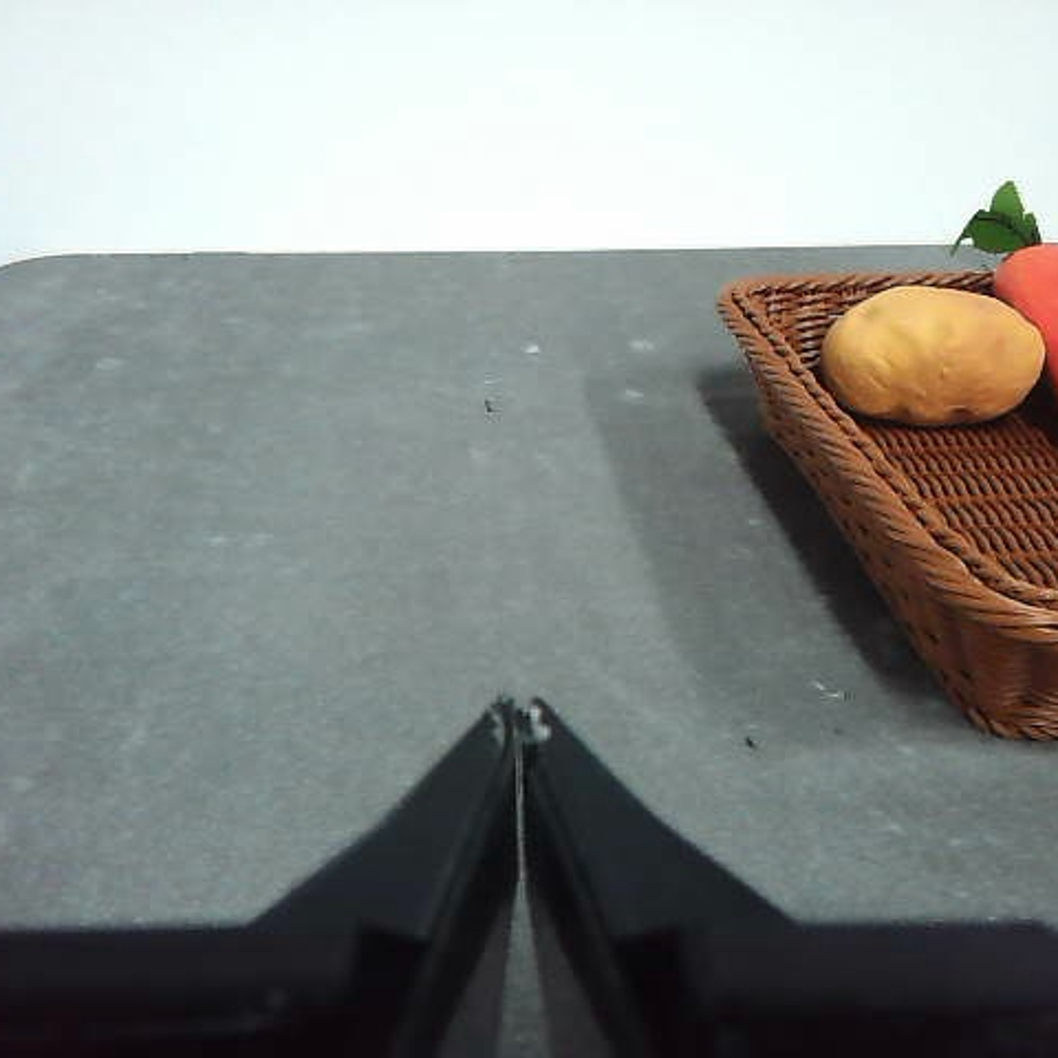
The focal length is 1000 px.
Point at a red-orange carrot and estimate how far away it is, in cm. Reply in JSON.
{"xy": [1043, 281], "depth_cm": 45.9}
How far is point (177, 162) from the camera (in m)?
0.691
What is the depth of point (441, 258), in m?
0.725
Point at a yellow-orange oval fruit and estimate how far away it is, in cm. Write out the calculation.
Position in the image: (922, 353)
Endpoints: (932, 287), (932, 424)
Apparent size = 424 − 287 = 137 px
Actual size ≈ 6.1 cm
Distance = focal length × actual size / apparent size = 1000 × 6.1 / 137 = 44.5 cm
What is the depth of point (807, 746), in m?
0.302
